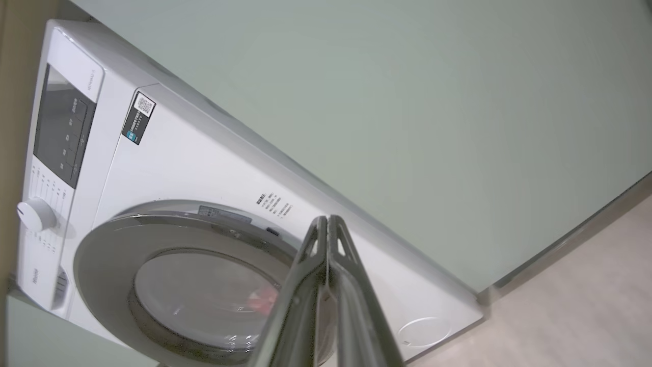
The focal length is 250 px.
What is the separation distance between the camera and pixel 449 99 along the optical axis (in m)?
0.32

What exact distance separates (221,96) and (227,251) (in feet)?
0.76

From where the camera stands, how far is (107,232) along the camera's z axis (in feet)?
1.19

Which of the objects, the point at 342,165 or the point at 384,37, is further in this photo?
the point at 342,165

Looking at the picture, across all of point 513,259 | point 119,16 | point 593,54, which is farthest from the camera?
point 513,259

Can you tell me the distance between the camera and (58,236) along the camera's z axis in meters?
0.43

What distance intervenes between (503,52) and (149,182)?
1.665 ft

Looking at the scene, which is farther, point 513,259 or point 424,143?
point 513,259

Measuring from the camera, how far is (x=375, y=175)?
14.62 inches

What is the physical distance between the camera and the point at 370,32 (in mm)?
285

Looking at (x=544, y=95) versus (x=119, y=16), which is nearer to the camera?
(x=119, y=16)

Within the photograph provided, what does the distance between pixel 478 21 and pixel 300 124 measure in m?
0.24

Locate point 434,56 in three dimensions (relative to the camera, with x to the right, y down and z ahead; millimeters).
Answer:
(131, -179, 297)

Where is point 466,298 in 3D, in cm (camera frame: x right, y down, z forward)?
(29.0, 19.5, 50.9)

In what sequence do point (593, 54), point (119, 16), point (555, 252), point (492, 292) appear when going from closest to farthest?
point (119, 16)
point (593, 54)
point (555, 252)
point (492, 292)

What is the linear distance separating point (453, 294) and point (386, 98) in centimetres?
39.9

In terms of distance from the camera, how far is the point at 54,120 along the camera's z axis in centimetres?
33.3

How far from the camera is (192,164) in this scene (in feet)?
1.15

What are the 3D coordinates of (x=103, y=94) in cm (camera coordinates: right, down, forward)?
(-28.8, -14.2, 30.8)

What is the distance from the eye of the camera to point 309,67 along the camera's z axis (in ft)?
0.99

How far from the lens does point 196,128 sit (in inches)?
12.85

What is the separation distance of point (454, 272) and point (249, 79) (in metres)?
0.47

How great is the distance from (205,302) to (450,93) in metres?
0.63
